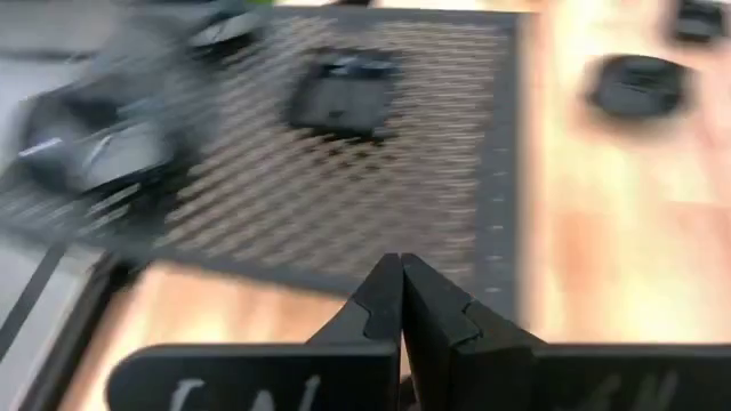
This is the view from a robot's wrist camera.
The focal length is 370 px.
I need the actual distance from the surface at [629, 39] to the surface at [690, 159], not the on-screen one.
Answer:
169 mm
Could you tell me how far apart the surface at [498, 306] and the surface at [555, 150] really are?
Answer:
256 mm
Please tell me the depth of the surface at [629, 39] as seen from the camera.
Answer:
420 mm
